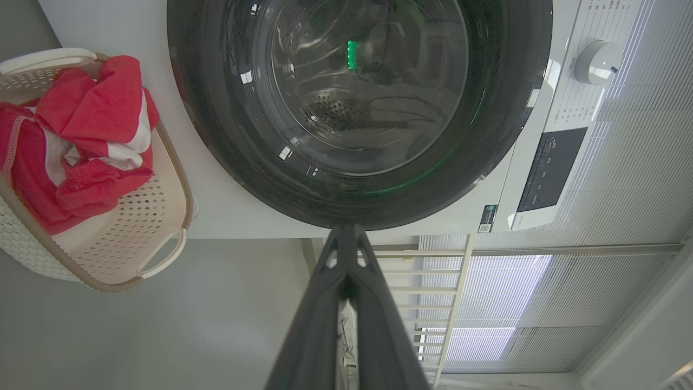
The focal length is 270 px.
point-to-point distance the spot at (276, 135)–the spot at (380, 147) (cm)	17.7
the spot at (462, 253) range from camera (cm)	167.0
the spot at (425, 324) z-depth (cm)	216.9
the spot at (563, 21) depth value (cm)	34.1
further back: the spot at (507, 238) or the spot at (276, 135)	spot at (507, 238)
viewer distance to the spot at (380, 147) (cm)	45.6
